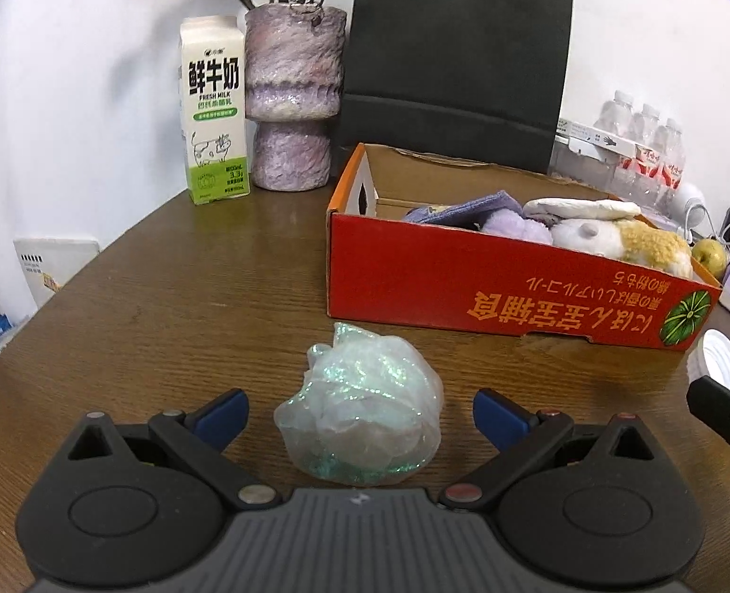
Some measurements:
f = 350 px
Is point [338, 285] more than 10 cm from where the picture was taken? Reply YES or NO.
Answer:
YES.
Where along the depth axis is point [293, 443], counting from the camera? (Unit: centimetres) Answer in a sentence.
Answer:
From the viewpoint of this photo, point [293, 443] is 11.7 cm away.
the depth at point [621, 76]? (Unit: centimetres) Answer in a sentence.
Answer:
In this image, the depth of point [621, 76] is roughly 36.4 cm.
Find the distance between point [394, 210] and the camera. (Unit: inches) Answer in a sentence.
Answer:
From the viewpoint of this photo, point [394, 210] is 15.3 in away.
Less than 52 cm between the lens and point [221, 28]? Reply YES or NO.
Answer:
YES.
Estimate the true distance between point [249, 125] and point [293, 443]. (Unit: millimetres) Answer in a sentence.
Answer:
The estimated distance from point [293, 443] to point [249, 125] is 431 mm.
